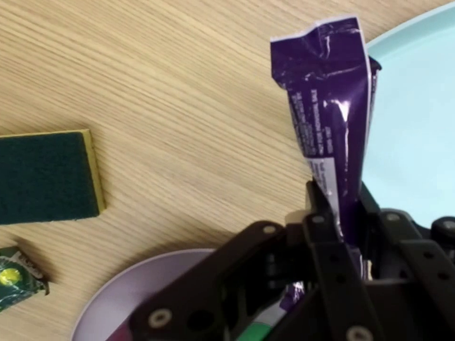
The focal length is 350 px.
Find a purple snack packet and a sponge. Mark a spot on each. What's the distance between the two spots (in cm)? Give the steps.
Purple snack packet: pixel (323, 67), depth ≈ 13.1 cm
Sponge: pixel (33, 176), depth ≈ 26.7 cm
Offset in the image plane ≈ 20.7 cm
Depth offset = 26.7 - 13.1 = 13.6 cm
Total distance = √(offset in the image plane² + depth offset²) = √(20.7² + 13.6²) = 24.8 cm
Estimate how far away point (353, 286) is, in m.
0.087
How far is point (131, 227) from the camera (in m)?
0.298
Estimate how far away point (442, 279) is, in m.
0.090
